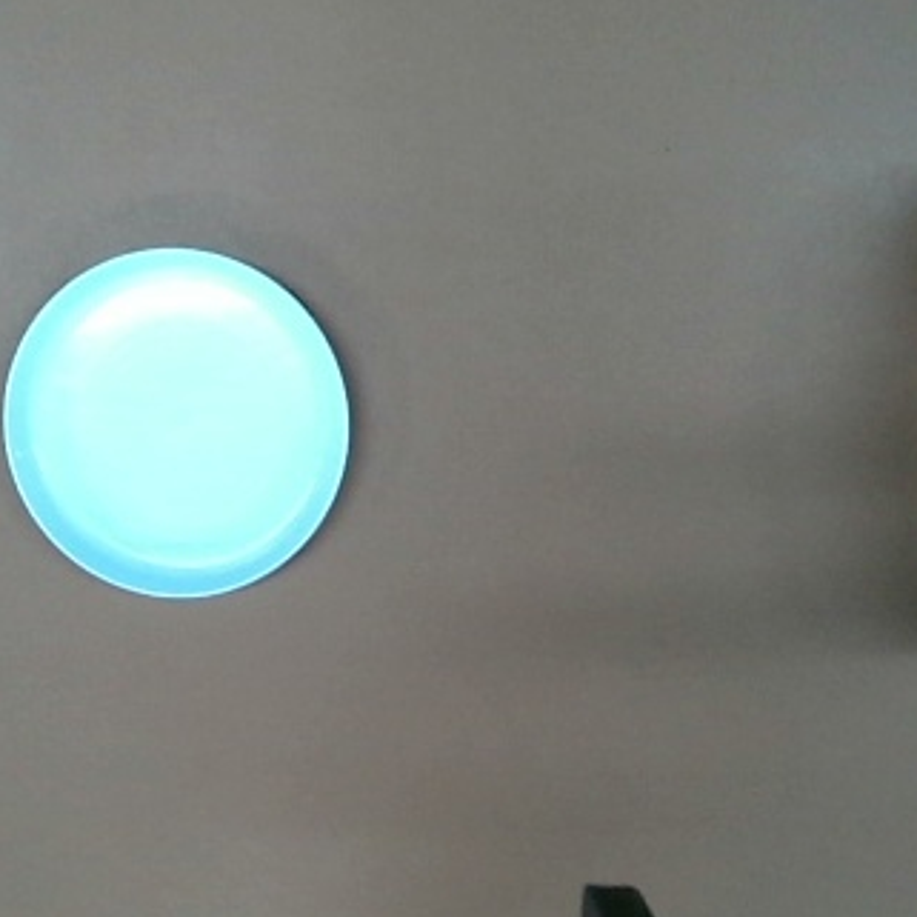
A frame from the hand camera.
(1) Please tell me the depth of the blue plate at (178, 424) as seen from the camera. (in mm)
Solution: About 600 mm.
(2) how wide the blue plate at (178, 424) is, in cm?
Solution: Probably around 18.5 cm.
